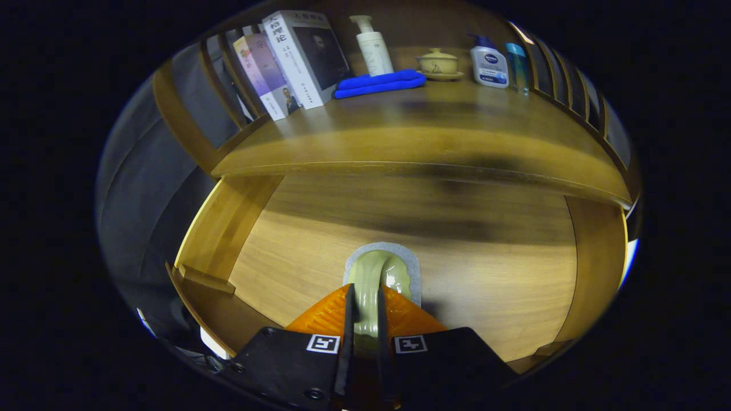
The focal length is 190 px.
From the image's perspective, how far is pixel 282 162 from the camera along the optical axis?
146mm

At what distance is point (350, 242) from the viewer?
21.1 cm

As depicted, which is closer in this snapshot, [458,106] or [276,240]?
[458,106]

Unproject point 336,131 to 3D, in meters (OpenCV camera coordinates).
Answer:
(-0.031, -0.086, 0.156)

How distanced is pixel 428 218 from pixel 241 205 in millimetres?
274

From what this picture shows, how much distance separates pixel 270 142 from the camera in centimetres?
18.9

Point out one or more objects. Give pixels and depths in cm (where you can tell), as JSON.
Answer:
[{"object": "darker wooden countertop", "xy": [434, 137], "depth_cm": 11.6}, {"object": "slim blue bottle", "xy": [517, 67]}, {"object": "white-and-blue bottle", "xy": [488, 62]}, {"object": "white pump bottle", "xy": [373, 47]}, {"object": "open drawer", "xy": [491, 285], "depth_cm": 13.9}, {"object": "folded blue cloth", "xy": [378, 80], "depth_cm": 20.4}]

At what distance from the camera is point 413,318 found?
0.086 meters

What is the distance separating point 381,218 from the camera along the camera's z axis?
21.8 centimetres

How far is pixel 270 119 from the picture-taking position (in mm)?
277

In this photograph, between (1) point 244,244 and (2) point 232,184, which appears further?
(1) point 244,244

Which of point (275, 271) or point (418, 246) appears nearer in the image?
point (418, 246)

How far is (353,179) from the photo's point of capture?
10.81 inches

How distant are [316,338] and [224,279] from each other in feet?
0.858

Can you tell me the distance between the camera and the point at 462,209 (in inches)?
7.70

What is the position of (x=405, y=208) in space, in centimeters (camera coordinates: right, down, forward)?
(4.1, -0.7, 21.9)

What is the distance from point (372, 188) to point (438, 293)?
17.2 centimetres

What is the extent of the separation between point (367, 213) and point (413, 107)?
0.150m
